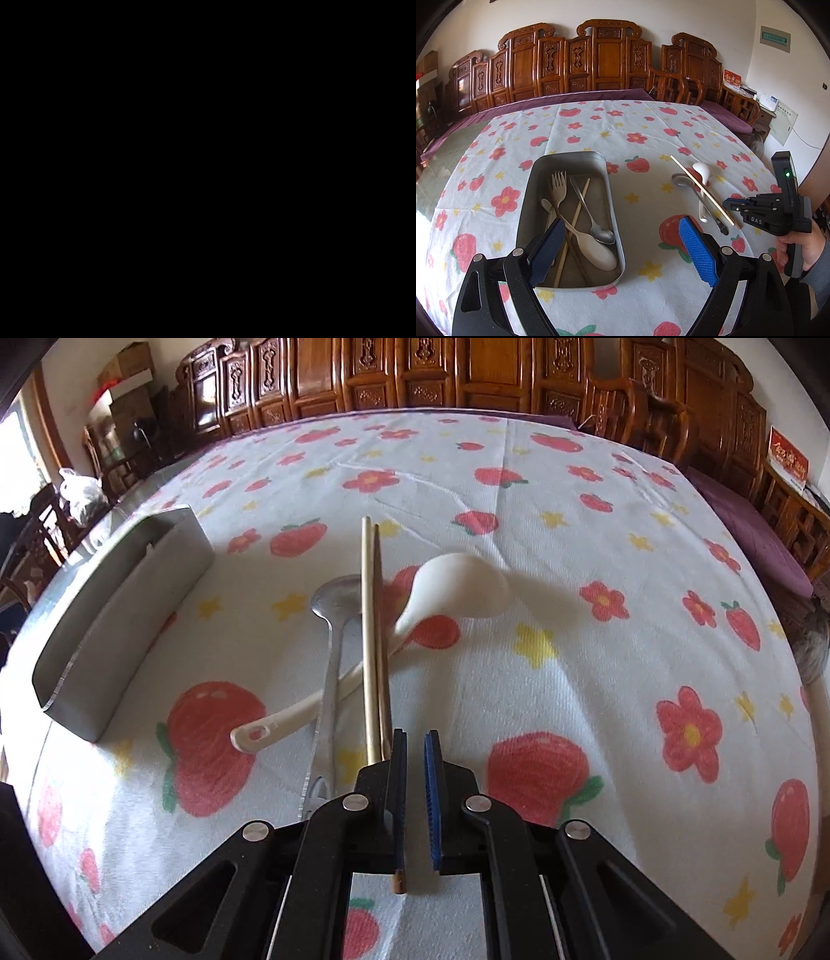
Relative to the camera, is the fork @ (x=560, y=187) farther off than the metal tray @ (x=530, y=207)? Answer: yes
With the point at (x=668, y=258) as zero, what's the depth of the point at (x=572, y=183)? Reply in plain English. Answer: Roughly 7.2 cm farther from the camera.
Does the camera see the point at (x=709, y=214) at a greater distance than the point at (x=720, y=161)? Answer: no
Say the depth of the point at (x=581, y=96). Reply in plain English. Answer: Roughly 98.1 cm from the viewpoint.
Camera-to-point at (x=561, y=259) range? Reply in plain English. Answer: The camera is 18.3 cm from the point at (x=561, y=259).
How far does the camera sit from the point at (x=545, y=173)? Reply in plain English. Answer: Roughly 26.1 cm.
